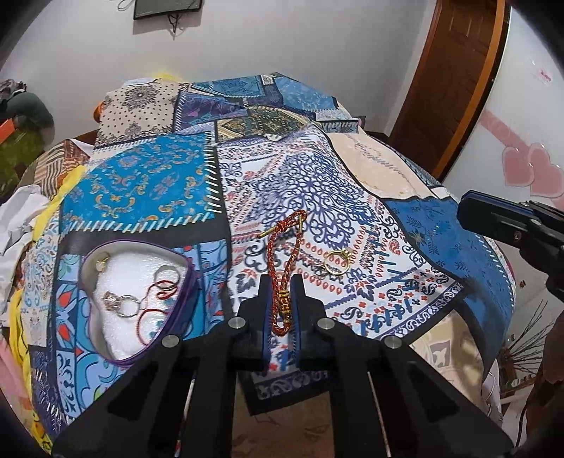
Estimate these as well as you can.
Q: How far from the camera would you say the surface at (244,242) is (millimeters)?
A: ~175 millimeters
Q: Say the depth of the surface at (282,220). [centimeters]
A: ~16.9 centimeters
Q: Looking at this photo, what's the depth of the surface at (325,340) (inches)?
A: ~2.9 inches
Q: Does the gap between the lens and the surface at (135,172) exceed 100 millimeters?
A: yes
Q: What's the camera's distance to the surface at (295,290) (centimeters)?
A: ~10.9 centimeters
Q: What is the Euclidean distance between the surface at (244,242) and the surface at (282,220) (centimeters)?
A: ~3.6 centimeters
